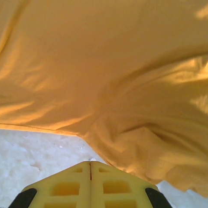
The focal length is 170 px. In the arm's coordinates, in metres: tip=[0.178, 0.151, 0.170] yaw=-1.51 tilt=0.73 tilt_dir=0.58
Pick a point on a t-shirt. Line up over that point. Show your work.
T-shirt: pixel (101, 65)
Spot straight below the gripper: (135, 148)
Offset right in the picture ≈ -0.046 m
Offset up in the picture ≈ 0.127 m
Picture right, in the arm's axes = (cos(yaw), sin(yaw)) = (cos(-1.51), sin(-1.51)) = (0.061, -0.998)
Picture up, in the arm's axes = (-sin(yaw), cos(yaw)) = (0.998, 0.061)
Move = offset right · picture right + offset up · picture up = -0.046 · (0.061, -0.998) + 0.127 · (0.998, 0.061) = (0.124, 0.054) m
New position = tip + move = (0.178, 0.151) + (0.124, 0.054) = (0.302, 0.205) m
Distance to move = √(0.124² + 0.054²) = 0.135 m
Already lined up (within 0.02 m)? 0.135 ≥ 0.02, so no
